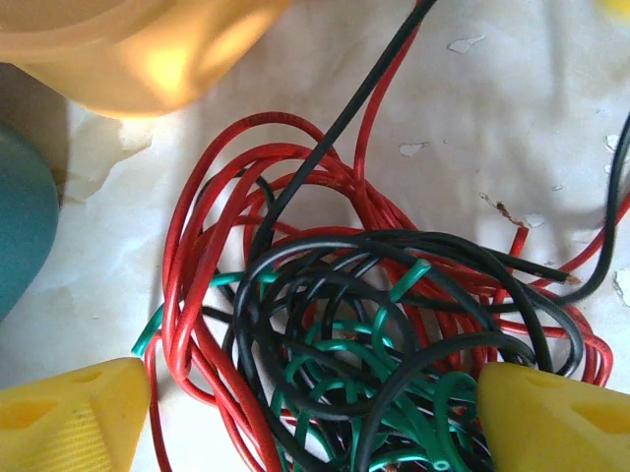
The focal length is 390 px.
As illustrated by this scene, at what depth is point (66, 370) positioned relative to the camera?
141 millimetres

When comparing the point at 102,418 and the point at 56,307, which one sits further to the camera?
the point at 56,307

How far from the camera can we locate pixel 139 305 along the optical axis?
145 millimetres

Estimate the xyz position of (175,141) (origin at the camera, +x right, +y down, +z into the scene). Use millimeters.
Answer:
(-54, -40, 156)

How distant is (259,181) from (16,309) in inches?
4.15

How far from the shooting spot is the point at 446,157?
152 mm

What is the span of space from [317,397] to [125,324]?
0.079 meters

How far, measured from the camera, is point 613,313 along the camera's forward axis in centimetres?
14.0

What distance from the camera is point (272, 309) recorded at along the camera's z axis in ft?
0.363

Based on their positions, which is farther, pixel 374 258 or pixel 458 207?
pixel 458 207

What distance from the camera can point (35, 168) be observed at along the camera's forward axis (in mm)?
134

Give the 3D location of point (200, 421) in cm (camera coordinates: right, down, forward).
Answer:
(-3.9, 6.5, 13.7)

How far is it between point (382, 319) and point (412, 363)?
2.4 cm

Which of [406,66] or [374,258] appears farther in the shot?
[406,66]

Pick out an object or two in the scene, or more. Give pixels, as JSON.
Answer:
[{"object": "cables", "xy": [364, 324]}]

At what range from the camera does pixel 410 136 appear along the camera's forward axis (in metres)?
0.154

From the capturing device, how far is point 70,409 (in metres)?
0.067

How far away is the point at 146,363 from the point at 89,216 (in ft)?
0.203
